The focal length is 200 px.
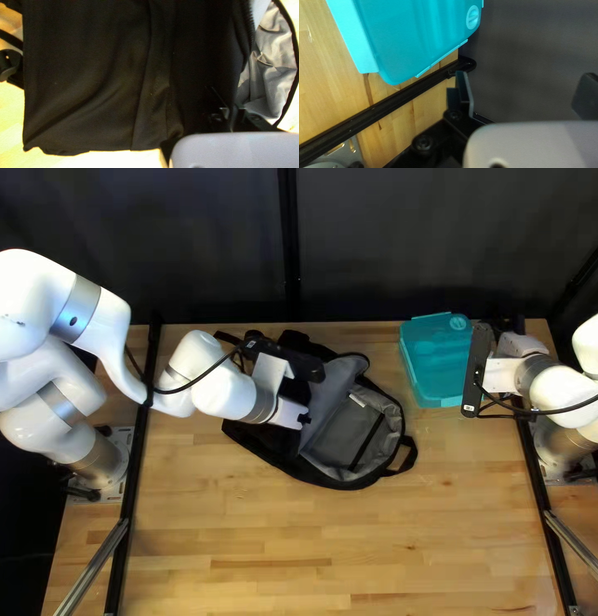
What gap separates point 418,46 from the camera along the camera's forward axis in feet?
0.866

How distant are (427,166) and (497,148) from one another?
3.8cm

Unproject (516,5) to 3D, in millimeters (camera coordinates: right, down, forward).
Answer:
(170, -198, 498)

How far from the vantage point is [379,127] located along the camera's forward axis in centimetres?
36.2

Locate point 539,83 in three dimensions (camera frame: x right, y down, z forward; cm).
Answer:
(24.4, -0.2, 54.0)

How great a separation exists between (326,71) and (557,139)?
0.887 feet

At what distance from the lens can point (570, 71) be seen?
1.580 feet

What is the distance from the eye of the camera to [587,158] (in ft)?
0.222

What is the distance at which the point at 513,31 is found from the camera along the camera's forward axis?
1.731ft

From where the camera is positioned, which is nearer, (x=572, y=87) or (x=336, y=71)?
(x=336, y=71)

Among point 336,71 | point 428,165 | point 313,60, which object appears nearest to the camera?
point 428,165

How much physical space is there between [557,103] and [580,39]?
0.574 feet

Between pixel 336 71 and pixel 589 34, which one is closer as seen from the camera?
pixel 336 71

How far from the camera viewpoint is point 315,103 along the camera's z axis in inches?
10.12

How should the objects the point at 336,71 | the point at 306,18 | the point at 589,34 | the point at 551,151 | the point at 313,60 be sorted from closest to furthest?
the point at 551,151
the point at 306,18
the point at 313,60
the point at 336,71
the point at 589,34

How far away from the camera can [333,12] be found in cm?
18.0

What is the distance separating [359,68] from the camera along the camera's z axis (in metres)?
0.221

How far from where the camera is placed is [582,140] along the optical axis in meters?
0.074

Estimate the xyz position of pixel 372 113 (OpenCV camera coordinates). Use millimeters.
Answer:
(-122, 47, 318)

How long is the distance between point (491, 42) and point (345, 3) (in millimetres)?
464

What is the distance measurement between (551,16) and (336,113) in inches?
18.83

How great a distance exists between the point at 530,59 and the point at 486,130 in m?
0.500

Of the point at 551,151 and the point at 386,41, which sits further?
the point at 386,41
